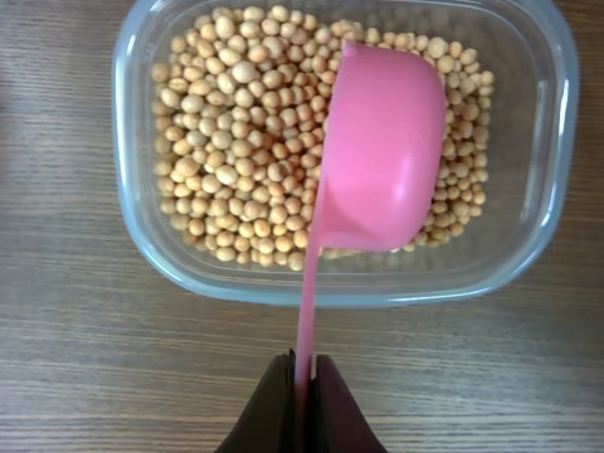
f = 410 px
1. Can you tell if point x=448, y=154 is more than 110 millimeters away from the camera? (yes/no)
Yes
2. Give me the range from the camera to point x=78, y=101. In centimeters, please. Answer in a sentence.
Measured from the camera, point x=78, y=101 is 20.2 centimeters away.
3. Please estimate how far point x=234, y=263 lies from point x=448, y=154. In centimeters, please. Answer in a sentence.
Point x=234, y=263 and point x=448, y=154 sit about 10.4 centimeters from each other.
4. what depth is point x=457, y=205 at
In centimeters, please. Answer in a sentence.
The depth of point x=457, y=205 is 18.2 centimeters.
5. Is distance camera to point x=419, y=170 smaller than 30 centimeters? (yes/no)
Yes
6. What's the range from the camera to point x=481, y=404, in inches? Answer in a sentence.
The distance between the lens and point x=481, y=404 is 9.7 inches.
